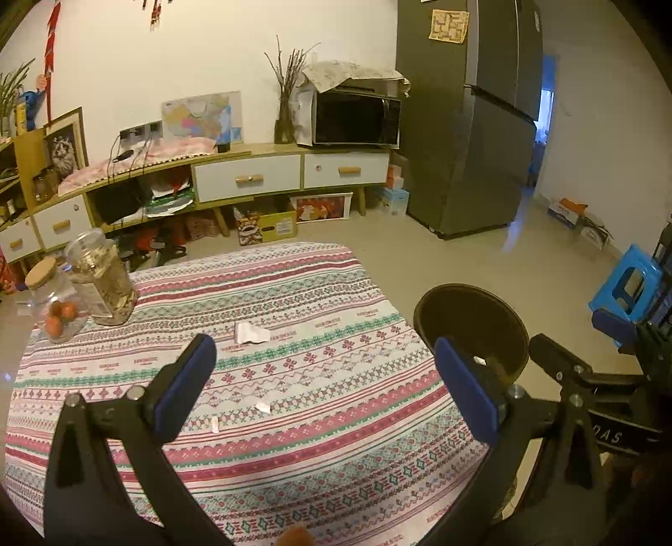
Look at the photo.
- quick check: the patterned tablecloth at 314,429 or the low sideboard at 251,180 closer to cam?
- the patterned tablecloth
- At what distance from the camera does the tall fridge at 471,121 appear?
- 895 millimetres
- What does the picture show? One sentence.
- A home interior with a cloth-covered table holding glass jars, a long sideboard with a microwave, a tall fridge and a bin, seen past black gripper jaws.
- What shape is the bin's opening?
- The bin's opening is round.
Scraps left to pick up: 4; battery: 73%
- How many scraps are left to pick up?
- There are 4 scraps left to pick up.
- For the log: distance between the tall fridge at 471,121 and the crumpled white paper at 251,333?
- 1183 millimetres
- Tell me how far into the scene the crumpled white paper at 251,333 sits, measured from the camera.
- 347 millimetres
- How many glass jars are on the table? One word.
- Two
